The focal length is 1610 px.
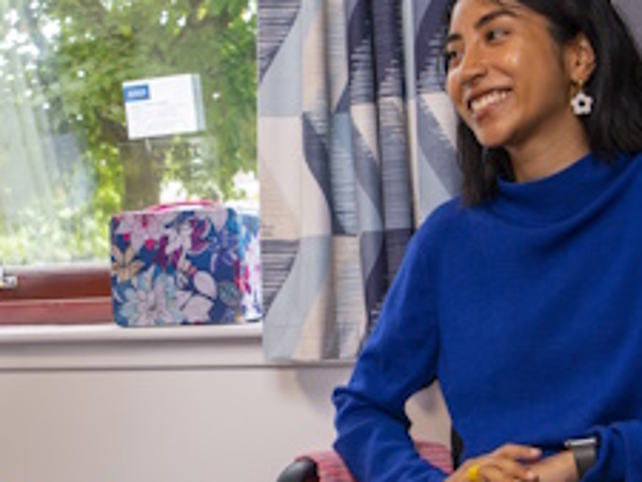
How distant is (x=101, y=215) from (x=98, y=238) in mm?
49

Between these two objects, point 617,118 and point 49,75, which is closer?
point 617,118

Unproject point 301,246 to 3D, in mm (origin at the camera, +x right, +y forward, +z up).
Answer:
(-33, 2655, -10)

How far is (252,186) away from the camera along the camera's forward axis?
3.16m

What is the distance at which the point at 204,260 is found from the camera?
2.92 metres

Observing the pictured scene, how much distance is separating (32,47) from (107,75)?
0.61 feet

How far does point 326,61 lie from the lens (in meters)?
2.66

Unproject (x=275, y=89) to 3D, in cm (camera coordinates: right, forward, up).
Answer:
(-8, 271, 25)

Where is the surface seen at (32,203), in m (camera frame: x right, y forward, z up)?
(-0.61, 3.39, 0.08)

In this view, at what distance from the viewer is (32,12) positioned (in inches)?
132

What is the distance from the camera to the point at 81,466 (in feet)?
10.0

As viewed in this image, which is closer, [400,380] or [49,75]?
[400,380]

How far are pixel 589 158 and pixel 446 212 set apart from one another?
210 mm

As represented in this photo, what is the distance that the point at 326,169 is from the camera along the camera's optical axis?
8.68 ft

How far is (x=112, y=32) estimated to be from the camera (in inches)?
129

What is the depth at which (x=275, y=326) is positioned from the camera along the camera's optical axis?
2.69 metres

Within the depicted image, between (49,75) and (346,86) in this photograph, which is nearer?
(346,86)

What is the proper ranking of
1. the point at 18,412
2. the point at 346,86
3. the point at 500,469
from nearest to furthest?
the point at 500,469
the point at 346,86
the point at 18,412

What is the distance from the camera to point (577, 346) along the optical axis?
2.03m

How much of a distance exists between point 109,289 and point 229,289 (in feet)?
1.44

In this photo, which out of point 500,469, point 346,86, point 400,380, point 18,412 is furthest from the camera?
point 18,412

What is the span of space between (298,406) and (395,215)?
43cm

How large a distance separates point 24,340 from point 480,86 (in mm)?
1285
